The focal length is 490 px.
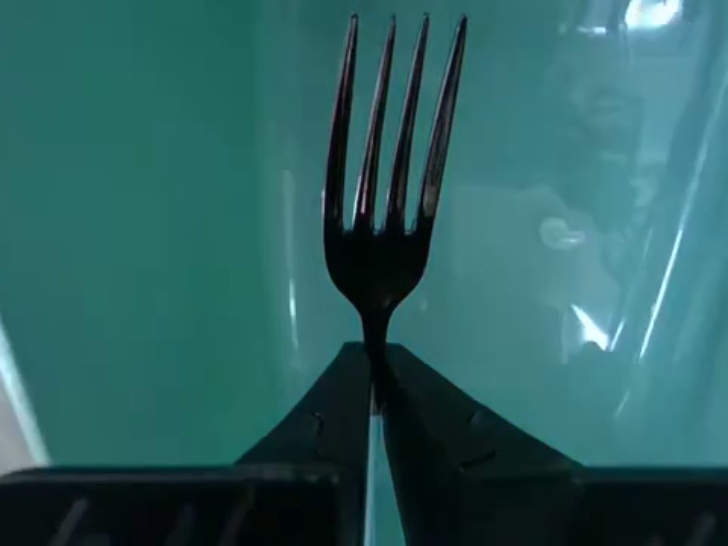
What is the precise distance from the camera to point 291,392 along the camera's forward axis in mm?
241

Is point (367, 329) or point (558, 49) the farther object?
point (558, 49)

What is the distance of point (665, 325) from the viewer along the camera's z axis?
18.8 cm

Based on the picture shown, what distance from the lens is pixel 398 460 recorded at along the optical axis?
0.086 m

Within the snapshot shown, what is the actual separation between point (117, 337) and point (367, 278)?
7.8 centimetres

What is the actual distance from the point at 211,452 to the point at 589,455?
0.160 metres

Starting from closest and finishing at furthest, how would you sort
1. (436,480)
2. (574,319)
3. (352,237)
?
1. (436,480)
2. (352,237)
3. (574,319)

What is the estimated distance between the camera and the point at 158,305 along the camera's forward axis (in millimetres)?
148

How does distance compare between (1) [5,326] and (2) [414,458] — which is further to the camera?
(1) [5,326]

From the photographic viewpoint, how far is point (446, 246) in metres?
0.198

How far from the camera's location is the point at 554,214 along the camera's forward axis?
0.182 metres

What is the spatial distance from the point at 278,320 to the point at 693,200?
0.535 ft

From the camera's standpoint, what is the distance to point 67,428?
0.399 ft

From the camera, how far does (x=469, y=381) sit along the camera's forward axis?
0.221 metres

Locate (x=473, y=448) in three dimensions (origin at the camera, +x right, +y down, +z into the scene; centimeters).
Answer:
(1.4, 2.2, 6.3)

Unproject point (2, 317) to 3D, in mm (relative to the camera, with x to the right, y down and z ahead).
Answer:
(-79, 10, 101)

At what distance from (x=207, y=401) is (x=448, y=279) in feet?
0.348
